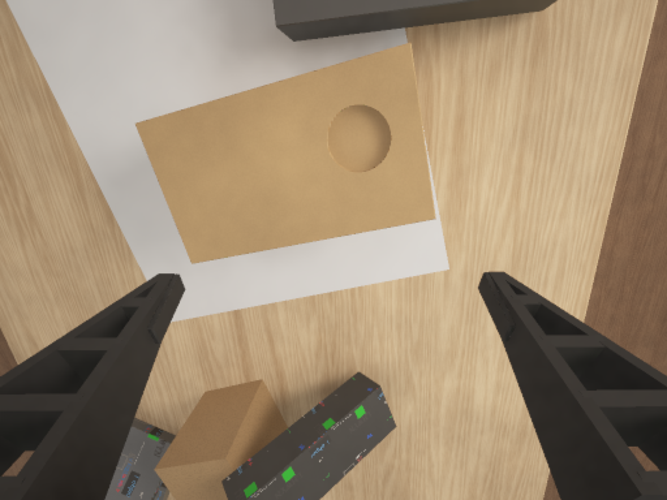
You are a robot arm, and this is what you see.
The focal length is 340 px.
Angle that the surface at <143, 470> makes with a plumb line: 65 deg
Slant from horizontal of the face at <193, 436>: 90 deg
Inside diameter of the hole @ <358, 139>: 2.9 centimetres
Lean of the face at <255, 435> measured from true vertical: 0 deg
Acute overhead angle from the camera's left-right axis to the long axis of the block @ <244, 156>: 14 deg
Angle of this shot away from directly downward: 23 deg
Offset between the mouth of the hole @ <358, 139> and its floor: 0.4 centimetres
